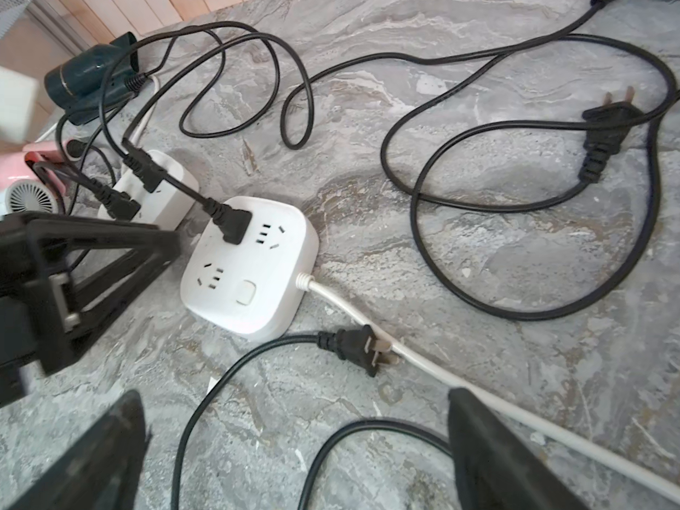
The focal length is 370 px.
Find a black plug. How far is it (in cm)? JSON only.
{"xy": [358, 346], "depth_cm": 22.2}
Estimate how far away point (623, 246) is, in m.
0.209
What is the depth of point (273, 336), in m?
0.270
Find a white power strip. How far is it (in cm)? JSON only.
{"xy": [241, 291], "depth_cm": 27.2}
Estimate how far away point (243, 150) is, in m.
0.401
